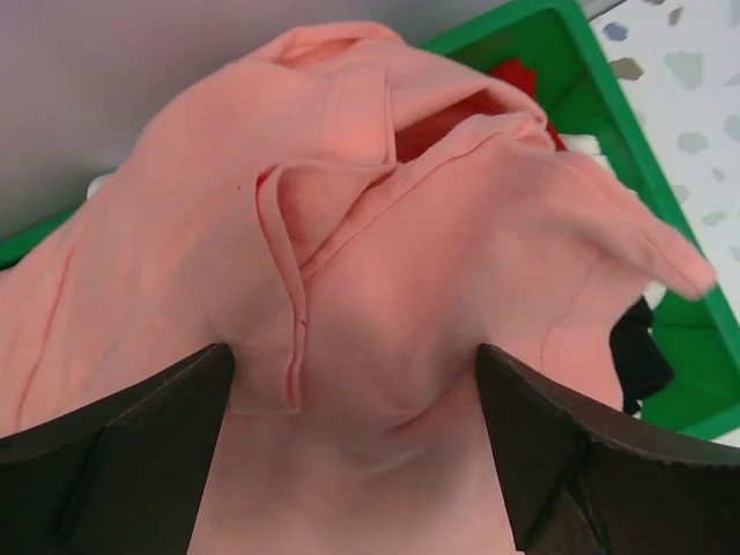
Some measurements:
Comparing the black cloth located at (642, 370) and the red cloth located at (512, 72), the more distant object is the red cloth.
